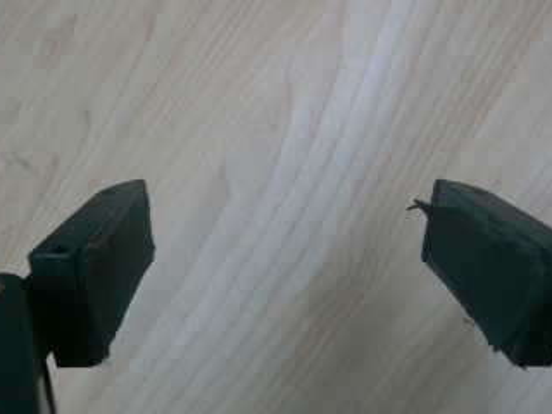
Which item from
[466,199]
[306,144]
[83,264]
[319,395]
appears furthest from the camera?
[306,144]

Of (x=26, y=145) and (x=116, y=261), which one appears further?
(x=26, y=145)

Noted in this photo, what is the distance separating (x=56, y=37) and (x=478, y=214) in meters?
0.269

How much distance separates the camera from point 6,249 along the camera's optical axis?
0.204 metres

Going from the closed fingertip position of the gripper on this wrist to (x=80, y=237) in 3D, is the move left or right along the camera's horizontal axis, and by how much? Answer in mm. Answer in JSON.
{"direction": "left", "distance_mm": 44}

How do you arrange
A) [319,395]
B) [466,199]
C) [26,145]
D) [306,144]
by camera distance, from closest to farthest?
[466,199] < [319,395] < [306,144] < [26,145]

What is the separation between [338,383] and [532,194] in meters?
0.096

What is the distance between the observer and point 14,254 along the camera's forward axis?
0.659 feet

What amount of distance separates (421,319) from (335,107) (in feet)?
0.304

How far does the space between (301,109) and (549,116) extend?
9.4 centimetres

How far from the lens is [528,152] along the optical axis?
138 millimetres

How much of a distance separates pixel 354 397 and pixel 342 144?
0.323 feet

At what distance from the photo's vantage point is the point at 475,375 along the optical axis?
0.414ft

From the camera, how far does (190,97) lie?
7.52 inches

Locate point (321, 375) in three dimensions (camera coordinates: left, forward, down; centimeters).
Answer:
(-1.7, 14.0, 6.3)

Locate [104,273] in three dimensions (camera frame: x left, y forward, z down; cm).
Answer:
(3.4, 7.3, 1.3)

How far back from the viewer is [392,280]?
14.1cm

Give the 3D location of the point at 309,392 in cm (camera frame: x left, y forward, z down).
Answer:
(-1.2, 14.0, 6.9)

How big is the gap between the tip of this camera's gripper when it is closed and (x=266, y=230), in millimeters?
50

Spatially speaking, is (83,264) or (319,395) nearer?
(83,264)

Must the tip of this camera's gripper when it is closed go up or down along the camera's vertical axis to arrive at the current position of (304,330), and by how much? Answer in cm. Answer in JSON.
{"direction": "down", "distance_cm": 4.6}

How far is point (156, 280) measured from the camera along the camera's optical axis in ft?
0.558

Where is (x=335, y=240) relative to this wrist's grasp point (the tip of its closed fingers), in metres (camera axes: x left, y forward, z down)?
(-0.018, 0.039, 0.011)

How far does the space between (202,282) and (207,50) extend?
12.0 cm

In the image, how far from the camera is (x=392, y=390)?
0.434 feet

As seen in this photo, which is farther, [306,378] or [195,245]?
[195,245]

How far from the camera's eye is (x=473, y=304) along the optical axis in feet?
0.284
